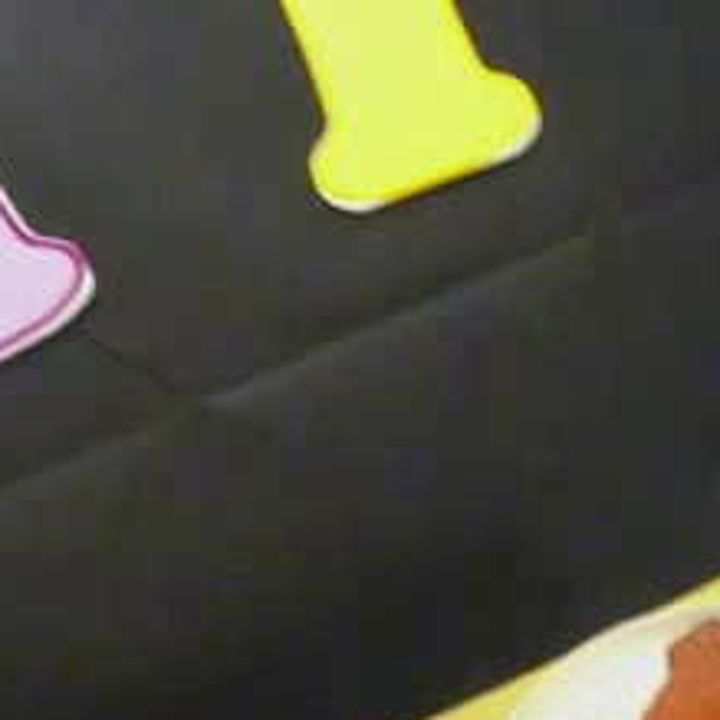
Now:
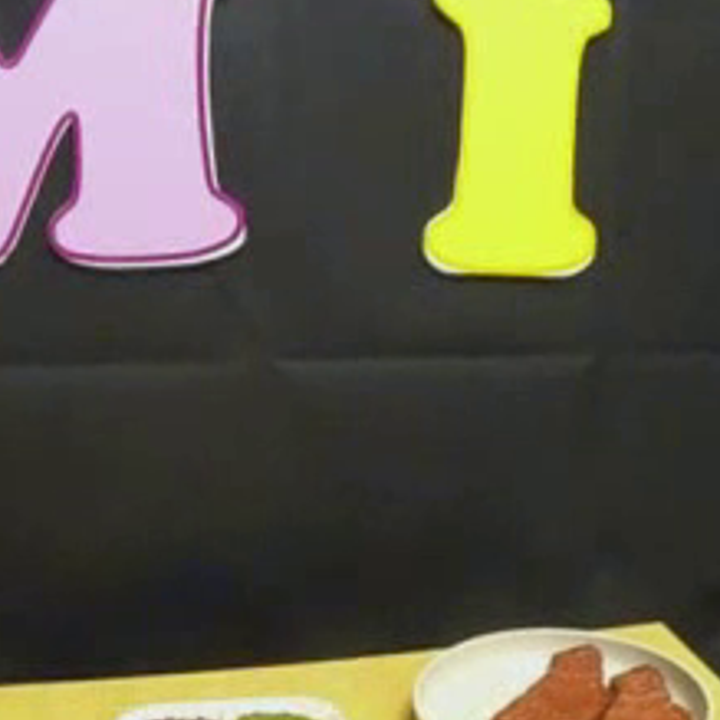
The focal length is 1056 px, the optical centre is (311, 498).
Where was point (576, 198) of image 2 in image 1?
[482, 56]
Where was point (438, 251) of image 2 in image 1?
[340, 188]
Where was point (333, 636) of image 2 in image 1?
[426, 680]
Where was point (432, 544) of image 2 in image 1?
[501, 532]
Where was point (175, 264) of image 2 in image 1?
[28, 344]
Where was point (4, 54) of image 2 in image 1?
out of view
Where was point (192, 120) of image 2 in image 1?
out of view
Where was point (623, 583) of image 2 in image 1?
out of view
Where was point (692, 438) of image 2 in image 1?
out of view
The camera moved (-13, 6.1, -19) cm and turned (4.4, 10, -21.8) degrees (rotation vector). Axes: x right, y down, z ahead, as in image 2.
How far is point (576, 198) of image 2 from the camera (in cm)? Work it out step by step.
In image 1: (482, 56)
Lens distortion: too large to triangulate
Depth ~ 87.4 cm
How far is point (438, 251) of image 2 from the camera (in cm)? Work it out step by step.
In image 1: (340, 188)
Lens distortion: too large to triangulate
Depth ~ 85.4 cm
